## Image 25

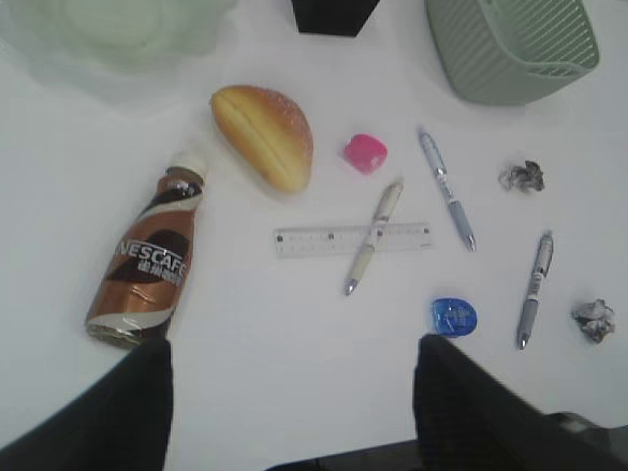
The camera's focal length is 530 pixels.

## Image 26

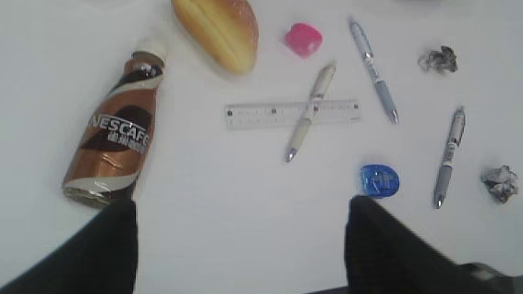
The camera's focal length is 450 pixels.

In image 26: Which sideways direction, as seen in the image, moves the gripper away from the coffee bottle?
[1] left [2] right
[2]

